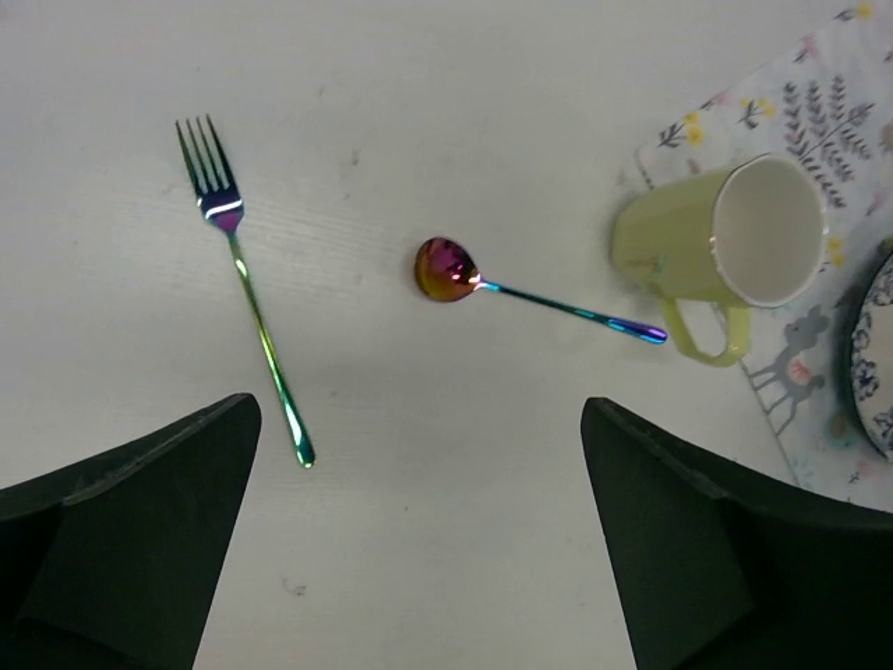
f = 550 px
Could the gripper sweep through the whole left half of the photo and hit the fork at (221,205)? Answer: yes
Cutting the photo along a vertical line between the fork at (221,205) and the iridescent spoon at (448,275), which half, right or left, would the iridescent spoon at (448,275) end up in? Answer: right
